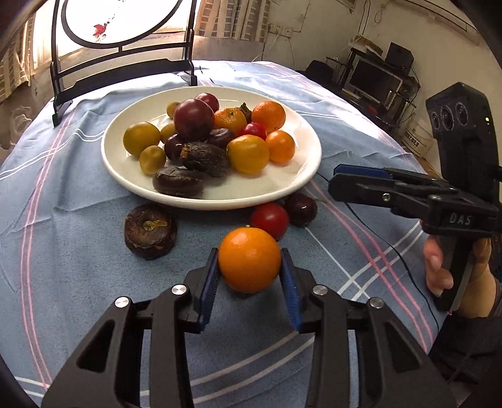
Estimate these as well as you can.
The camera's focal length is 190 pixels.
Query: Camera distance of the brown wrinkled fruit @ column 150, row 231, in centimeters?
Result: 12.2 cm
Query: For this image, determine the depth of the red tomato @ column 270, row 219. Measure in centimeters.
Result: 13.8 cm
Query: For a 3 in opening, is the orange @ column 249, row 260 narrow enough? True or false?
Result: true
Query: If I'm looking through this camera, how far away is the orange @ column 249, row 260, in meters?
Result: 0.098 m
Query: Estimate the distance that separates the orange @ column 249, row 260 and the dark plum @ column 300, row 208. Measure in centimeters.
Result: 7.4 cm
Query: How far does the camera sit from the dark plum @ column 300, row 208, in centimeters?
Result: 15.3 cm
